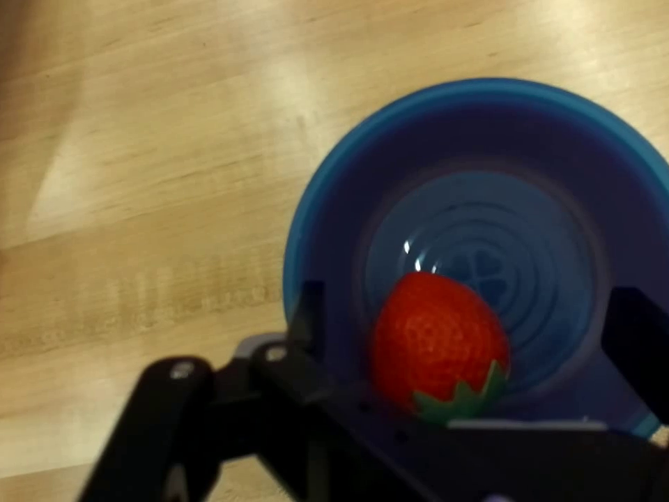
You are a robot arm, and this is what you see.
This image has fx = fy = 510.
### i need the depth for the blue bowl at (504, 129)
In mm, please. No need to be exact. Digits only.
143

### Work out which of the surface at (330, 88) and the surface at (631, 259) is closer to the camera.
surface at (631, 259)

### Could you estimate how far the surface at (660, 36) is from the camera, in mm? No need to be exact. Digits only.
194

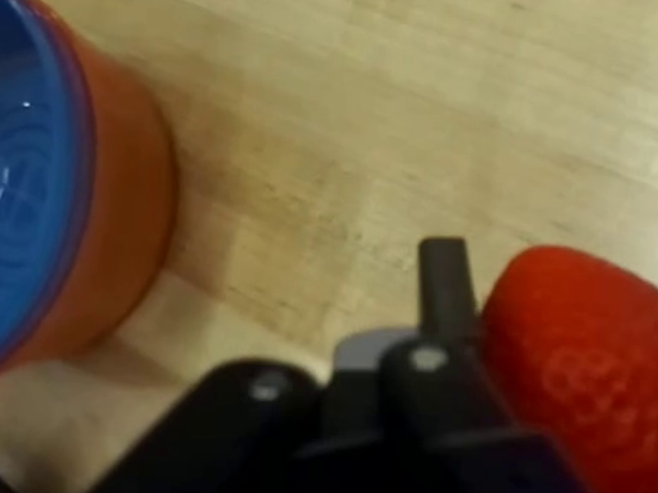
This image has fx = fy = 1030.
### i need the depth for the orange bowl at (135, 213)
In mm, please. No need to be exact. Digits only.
296

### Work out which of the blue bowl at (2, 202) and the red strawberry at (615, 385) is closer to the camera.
red strawberry

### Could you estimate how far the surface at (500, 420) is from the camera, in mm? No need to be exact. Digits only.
109

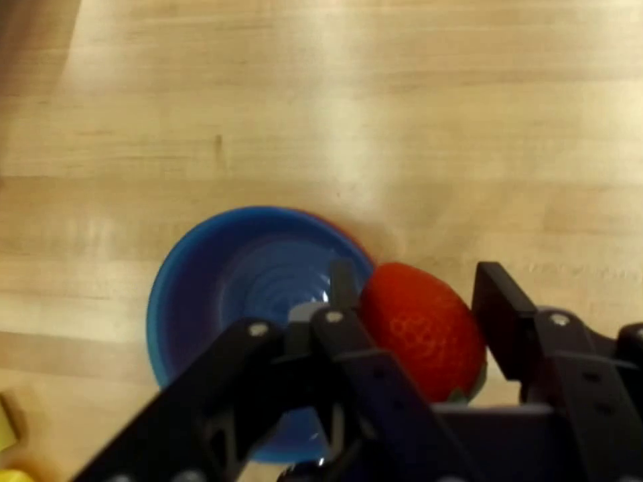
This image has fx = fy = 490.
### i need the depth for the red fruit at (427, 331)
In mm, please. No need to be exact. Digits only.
143

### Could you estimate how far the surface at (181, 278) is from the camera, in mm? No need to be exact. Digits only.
243

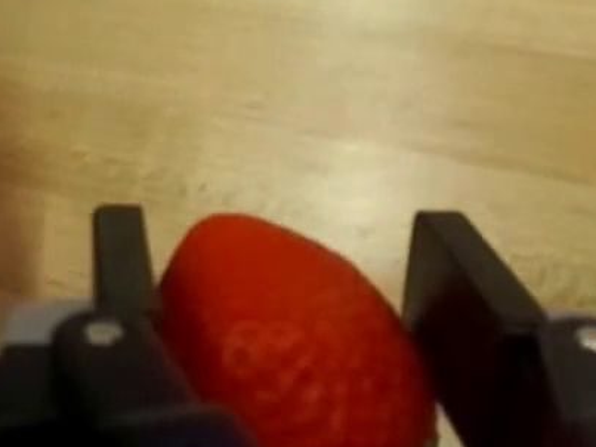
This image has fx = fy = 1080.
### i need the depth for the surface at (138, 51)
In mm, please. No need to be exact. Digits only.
262

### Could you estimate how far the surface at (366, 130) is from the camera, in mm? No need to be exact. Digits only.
246

